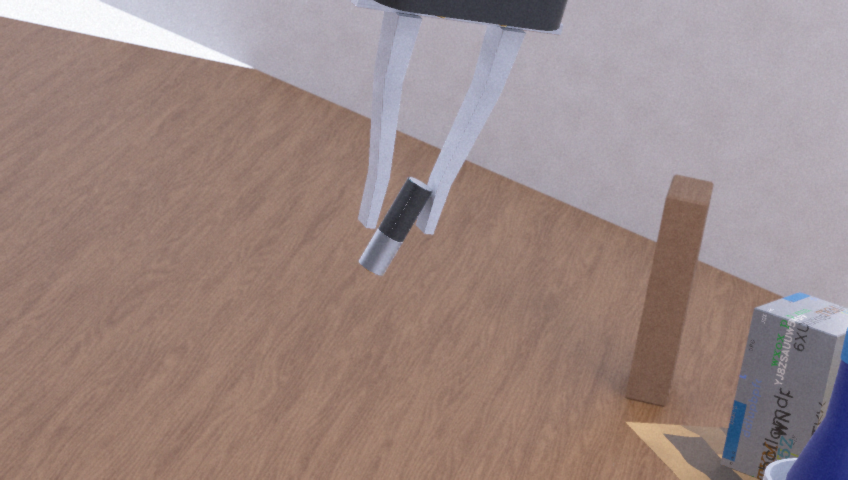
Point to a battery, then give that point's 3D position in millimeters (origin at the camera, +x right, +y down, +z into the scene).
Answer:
(395, 226), at (-14, -7, 1423)

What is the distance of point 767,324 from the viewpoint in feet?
6.62

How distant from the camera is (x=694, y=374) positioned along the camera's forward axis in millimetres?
4902

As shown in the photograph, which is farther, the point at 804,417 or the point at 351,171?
the point at 351,171

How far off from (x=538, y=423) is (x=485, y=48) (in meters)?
3.14

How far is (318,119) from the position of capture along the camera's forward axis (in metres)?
6.16

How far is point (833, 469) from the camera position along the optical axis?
5.282ft

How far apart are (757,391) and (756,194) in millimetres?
3490

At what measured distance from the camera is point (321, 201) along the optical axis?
18.177 feet

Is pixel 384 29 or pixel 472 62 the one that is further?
pixel 472 62

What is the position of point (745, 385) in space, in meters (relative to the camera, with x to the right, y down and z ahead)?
(0.228, 0.103, 2.033)

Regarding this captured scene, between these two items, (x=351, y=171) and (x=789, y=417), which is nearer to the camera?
(x=789, y=417)

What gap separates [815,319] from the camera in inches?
79.45

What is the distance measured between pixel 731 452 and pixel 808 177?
3399 millimetres

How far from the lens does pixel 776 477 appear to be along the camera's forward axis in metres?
1.77

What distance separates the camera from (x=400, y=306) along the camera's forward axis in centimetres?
498.3

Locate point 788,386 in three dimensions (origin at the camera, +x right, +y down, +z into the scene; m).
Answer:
(0.256, 0.103, 2.014)

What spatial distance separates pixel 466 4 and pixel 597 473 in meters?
3.03
